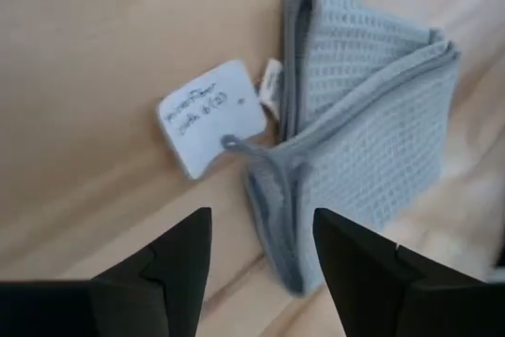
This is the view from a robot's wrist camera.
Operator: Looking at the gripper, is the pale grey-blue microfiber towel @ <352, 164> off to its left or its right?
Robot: Right.
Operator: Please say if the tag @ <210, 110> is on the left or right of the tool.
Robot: Left.
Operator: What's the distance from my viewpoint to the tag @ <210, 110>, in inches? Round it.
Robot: 5 inches.
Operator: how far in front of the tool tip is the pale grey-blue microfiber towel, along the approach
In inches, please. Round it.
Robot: 3 inches.
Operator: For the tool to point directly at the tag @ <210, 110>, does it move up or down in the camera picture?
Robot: Up.
